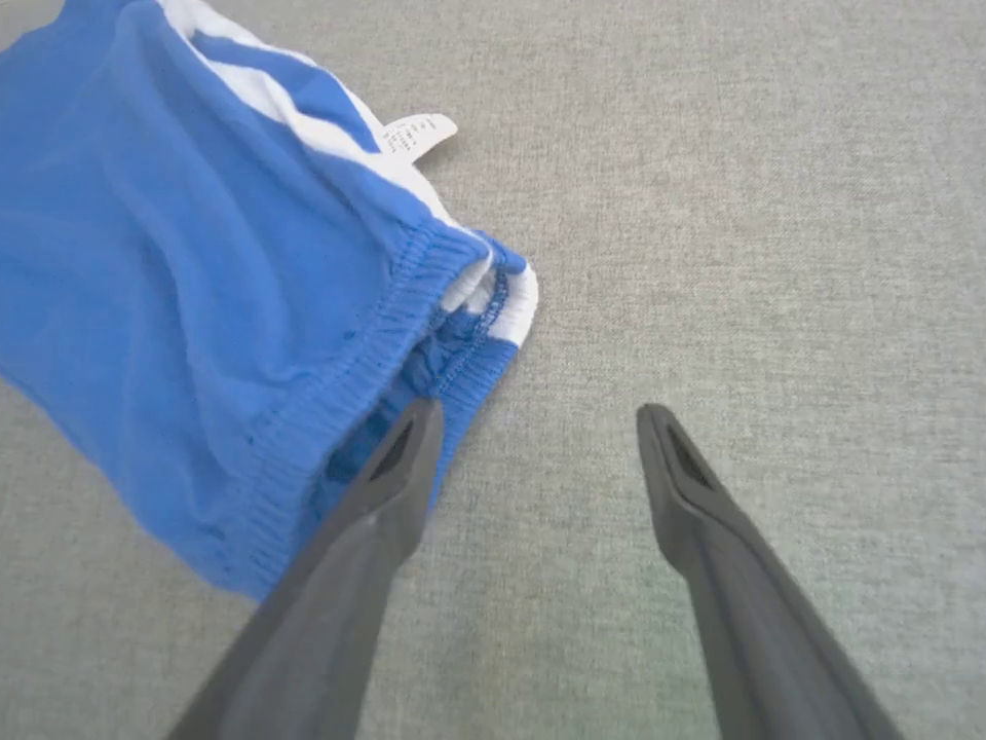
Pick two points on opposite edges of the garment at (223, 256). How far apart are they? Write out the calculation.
Physical span: about 13.9 cm
Endpoints: (60, 426), (366, 108)
Span in pixels = sqrt((366 - 60)^2 + (426 - 108)^2) = 441 px
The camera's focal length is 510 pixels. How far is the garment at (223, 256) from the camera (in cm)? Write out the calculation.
Depth = focal length * physical span / span in pixels = 510 * 13.9 / 441 = 16.1 cm
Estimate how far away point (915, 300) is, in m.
0.141
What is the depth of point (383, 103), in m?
0.201
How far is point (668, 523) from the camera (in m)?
0.085
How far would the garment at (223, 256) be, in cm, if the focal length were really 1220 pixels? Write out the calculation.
Depth = focal length * physical span / span in pixels = 1220 * 13.9 / 441 = 38.5 cm
